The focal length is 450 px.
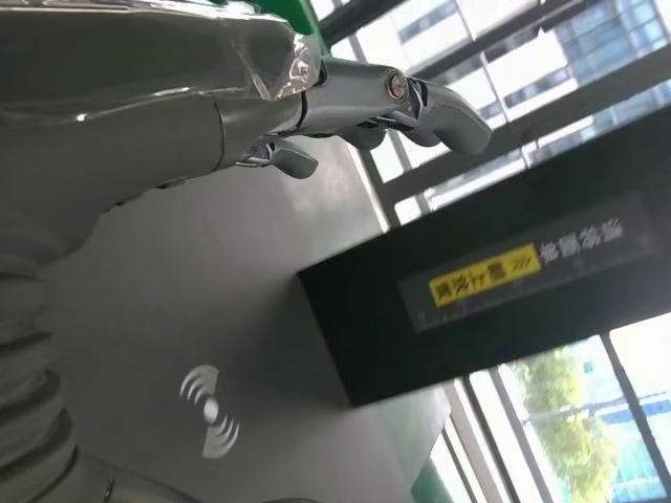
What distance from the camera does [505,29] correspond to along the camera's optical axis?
2405 mm

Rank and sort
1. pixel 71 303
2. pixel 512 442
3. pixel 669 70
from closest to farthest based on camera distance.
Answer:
pixel 71 303, pixel 669 70, pixel 512 442

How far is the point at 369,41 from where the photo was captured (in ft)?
8.789

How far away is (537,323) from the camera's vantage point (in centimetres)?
35.0

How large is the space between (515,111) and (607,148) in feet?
8.010

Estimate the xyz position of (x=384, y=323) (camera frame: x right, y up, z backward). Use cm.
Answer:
(4.5, -6.6, -41.3)

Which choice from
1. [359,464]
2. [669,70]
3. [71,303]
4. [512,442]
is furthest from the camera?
[512,442]

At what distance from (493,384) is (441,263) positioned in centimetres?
304.5

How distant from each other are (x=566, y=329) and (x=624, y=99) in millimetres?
2544

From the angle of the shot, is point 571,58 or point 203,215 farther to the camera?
point 571,58

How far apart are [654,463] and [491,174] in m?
2.196

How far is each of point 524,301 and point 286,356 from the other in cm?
19.9

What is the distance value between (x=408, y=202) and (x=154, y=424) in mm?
2625

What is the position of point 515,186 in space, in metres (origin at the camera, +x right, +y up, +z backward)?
(0.142, 0.052, -0.346)

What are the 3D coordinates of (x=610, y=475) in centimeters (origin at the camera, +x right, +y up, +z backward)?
(186.4, -151.9, -291.3)

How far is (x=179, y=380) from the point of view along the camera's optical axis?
10.47 inches

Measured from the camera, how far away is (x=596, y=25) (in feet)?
7.391

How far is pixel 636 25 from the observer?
2.186 meters

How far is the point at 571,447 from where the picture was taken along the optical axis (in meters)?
2.977

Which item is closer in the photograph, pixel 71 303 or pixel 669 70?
pixel 71 303

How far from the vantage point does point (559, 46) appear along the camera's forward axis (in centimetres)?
233.8

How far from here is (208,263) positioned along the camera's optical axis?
33.2cm

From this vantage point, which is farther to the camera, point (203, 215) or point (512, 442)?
point (512, 442)
